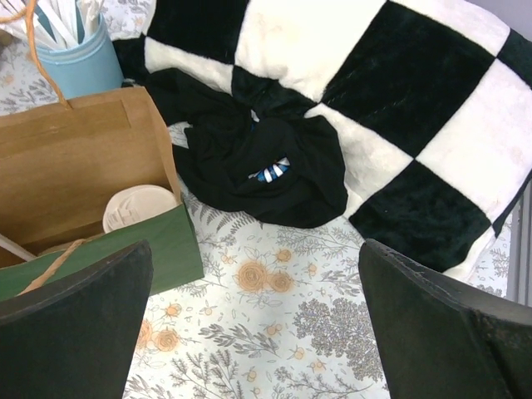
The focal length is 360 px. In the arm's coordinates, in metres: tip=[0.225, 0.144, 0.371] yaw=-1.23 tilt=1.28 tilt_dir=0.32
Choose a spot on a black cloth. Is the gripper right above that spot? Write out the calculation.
Black cloth: pixel (259, 158)
Where the gripper would land: (237, 324)
Gap right in the picture ≈ 0.023 m
Gap up in the picture ≈ 0.200 m
Picture right, in the arm's axes = (cos(yaw), sin(yaw)) = (cos(-1.23), sin(-1.23)) = (0.334, -0.942)
Picture up, in the arm's axes = (-sin(yaw), cos(yaw)) = (0.942, 0.334)
Move = gap right × picture right + gap up × picture up = 0.023 × (0.334, -0.942) + 0.200 × (0.942, 0.334) = (0.196, 0.045) m
Target = tip + move = (0.225, 0.144) + (0.196, 0.045) = (0.421, 0.189) m
Distance to move = √(0.196² + 0.045²) = 0.201 m
Lined up (within 0.02 m)? 0.201 ≥ 0.02, so no
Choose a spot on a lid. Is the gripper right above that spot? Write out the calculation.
Lid: pixel (137, 206)
Where the gripper would land: (237, 324)
Gap right in the picture ≈ -0.117 m
Gap up in the picture ≈ 0.115 m
Picture right, in the arm's axes = (cos(yaw), sin(yaw)) = (cos(-1.23), sin(-1.23)) = (0.334, -0.942)
Picture up, in the arm's axes = (-sin(yaw), cos(yaw)) = (0.942, 0.334)
Move = gap right × picture right + gap up × picture up = -0.117 × (0.334, -0.942) + 0.115 × (0.942, 0.334) = (0.069, 0.149) m
Target = tip + move = (0.225, 0.144) + (0.069, 0.149) = (0.294, 0.293) m
Distance to move = √(0.069² + 0.149²) = 0.164 m
Lined up (within 0.02 m)? 0.164 ≥ 0.02, so no
